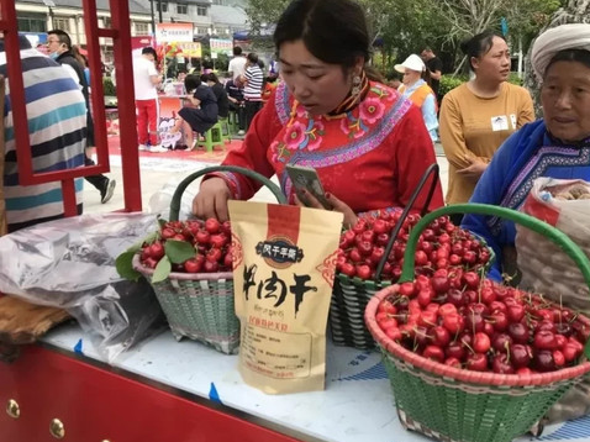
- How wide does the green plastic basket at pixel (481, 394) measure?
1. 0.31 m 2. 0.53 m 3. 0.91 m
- 1. 0.31 m
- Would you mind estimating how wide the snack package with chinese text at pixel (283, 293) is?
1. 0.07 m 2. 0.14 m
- 2. 0.14 m
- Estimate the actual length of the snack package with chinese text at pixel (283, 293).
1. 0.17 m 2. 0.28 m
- 2. 0.28 m
